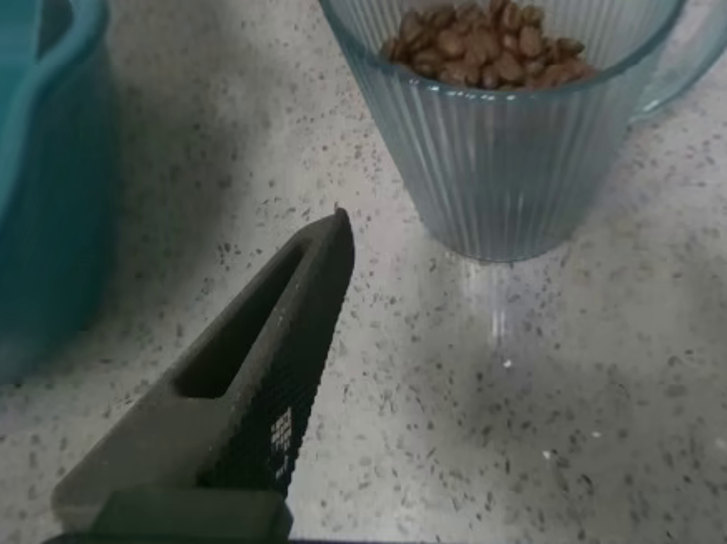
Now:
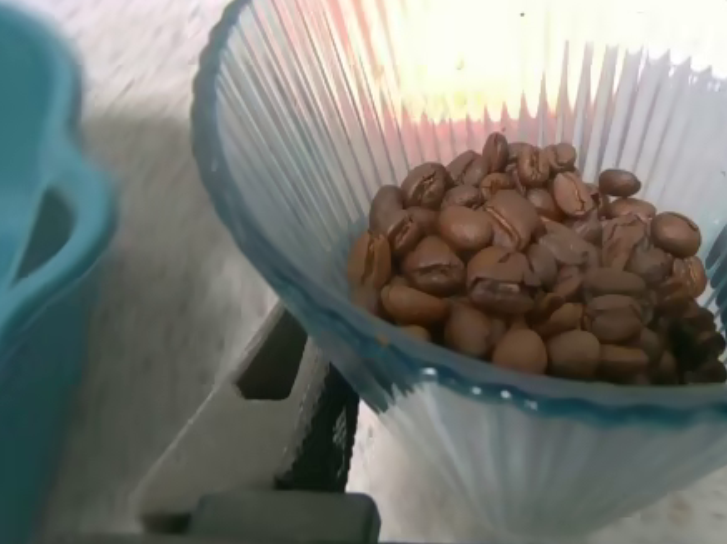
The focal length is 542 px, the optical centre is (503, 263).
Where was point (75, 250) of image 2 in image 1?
[78, 36]
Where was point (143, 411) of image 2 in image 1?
[177, 210]
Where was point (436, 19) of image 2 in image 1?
out of view
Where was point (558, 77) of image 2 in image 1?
out of view
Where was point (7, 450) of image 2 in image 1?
[66, 212]
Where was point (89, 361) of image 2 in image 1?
[125, 174]
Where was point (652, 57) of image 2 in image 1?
out of view
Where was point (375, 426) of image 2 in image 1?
[373, 214]
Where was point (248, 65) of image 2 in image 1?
out of view
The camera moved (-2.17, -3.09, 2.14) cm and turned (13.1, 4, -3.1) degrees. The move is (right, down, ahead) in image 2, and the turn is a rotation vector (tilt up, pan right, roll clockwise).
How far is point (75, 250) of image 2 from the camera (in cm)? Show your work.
In image 1: (78, 36)
Lens distortion: small
Corrected for the turn = (78, 36) rotated by (-13.1, -4, 3.1) degrees = (57, 140)
Shift in y = 140 - 250 = -110 px
Pixels from centre = 140 - 263 = -123 px
Depth = (focal length * move down - pixels from centre * move ahead) / shift = (542 * (-3.09) - (-123) * 2.14) / (-110) = (-1674.78 - (-263.22)) / (-110) = -1411.56 / (-110) = 12.8 cm
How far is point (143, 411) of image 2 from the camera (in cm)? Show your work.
In image 1: (177, 210)
Lens distortion: small
Corrected for the turn = (177, 210) rotated by (-13.1, -4, 3.1) degrees = (123, 315)
Shift in y = 315 - 411 = -96 px
Pixels from centre = 315 - 263 = 52 px
Depth = (focal length * move down - pixels from centre * move ahead) / shift = (542 * (-3.09) - 52 * 2.14) / (-96) = (-1674.78 - 111.28) / (-96) = -1786.06 / (-96) = 18.6 cm
